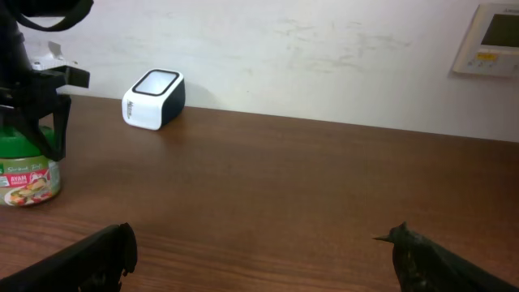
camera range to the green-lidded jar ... 297mm
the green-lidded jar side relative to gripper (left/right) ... left
